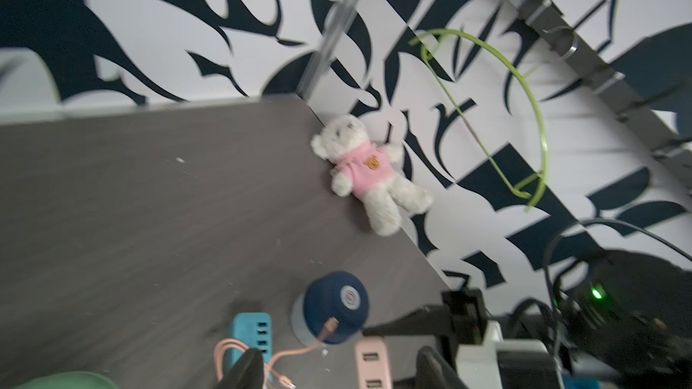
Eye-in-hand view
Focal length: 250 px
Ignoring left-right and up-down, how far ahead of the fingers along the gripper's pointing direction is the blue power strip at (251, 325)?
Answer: 0.18 m forward.
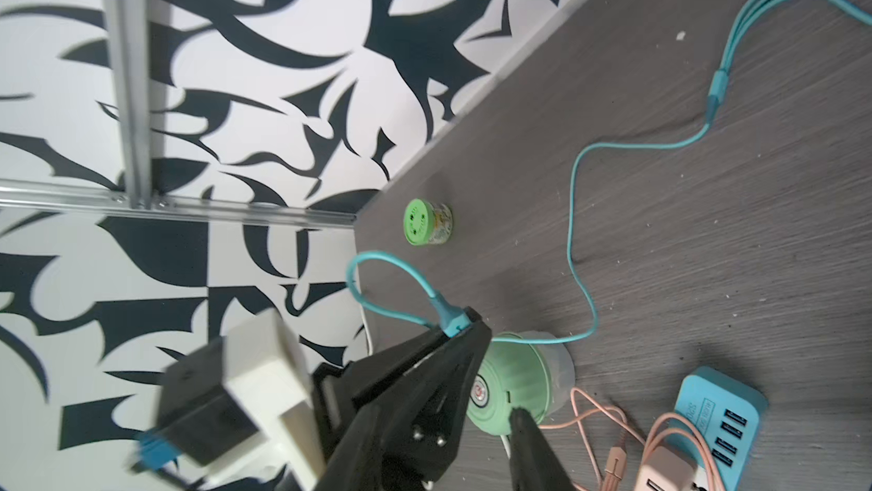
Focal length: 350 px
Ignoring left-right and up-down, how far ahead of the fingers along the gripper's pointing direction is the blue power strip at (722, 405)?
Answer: 0.11 m forward.
